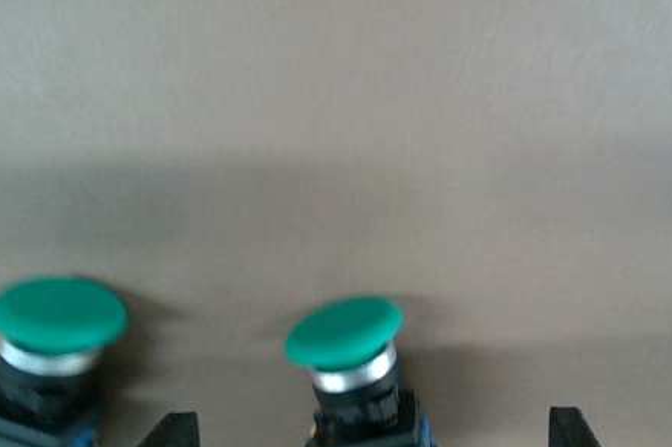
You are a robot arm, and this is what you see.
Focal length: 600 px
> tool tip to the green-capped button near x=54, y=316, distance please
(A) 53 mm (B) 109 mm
B
